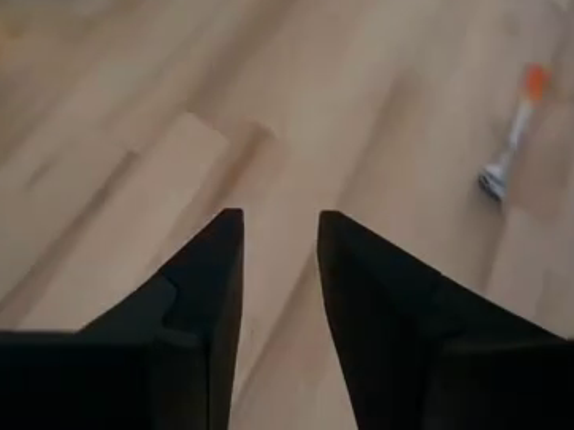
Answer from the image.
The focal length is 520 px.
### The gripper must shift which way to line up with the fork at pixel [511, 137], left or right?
From the hand's current position, the fork at pixel [511, 137] is to the right.

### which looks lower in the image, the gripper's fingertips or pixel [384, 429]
Pixel [384, 429] is lower in the image.

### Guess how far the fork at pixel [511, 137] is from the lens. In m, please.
The estimated depth of the fork at pixel [511, 137] from the camera is 0.470 meters.

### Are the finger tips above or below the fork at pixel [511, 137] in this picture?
In the picture, the finger tips are below the fork at pixel [511, 137].

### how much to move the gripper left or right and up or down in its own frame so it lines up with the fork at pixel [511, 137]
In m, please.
To center the fork at pixel [511, 137] on the tool axis, the gripper moves 0.237 meters right and 0.094 meters down.

